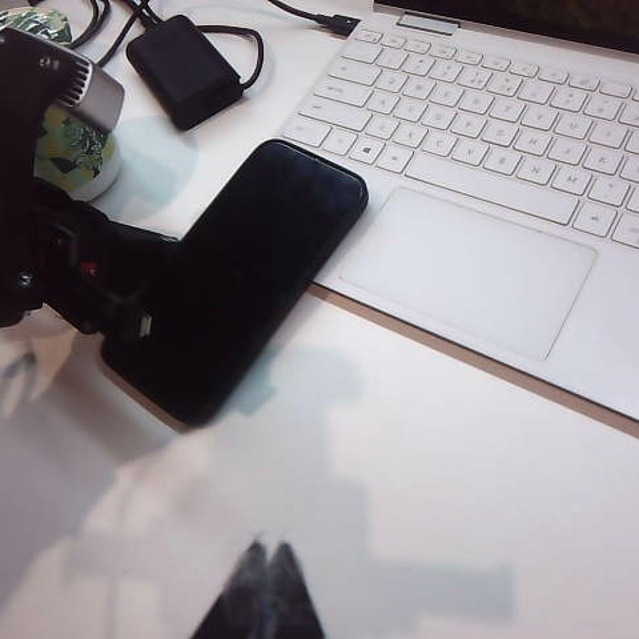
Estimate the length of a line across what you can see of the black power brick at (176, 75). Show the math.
Actual span ~ 5.4 cm
Edges: (153, 92), (216, 48)
Apparent span = sqrt((216 - 153)**2 + (92 - 48)**2) = 77 px
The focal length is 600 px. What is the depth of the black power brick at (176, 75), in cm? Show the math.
Distance = focal length * actual span / apparent span = 600 * 5.4 / 77 = 42.1 cm
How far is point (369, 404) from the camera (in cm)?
29.5
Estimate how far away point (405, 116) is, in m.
0.372
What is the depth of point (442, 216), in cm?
33.2
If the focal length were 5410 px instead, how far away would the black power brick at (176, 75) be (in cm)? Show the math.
Distance = focal length * actual span / apparent span = 5410 * 5.4 / 77 = 379.4 cm
